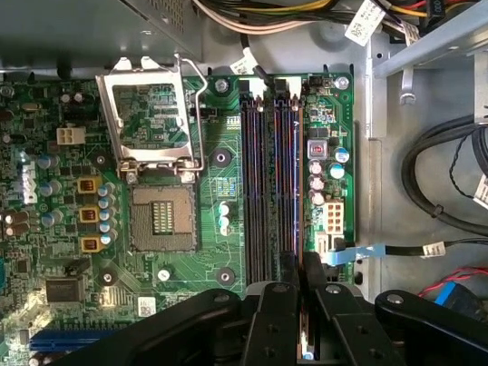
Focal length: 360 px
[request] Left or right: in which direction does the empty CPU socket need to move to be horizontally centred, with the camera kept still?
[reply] right
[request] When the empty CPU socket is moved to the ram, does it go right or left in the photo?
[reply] right
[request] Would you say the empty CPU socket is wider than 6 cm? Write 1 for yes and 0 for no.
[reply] 0
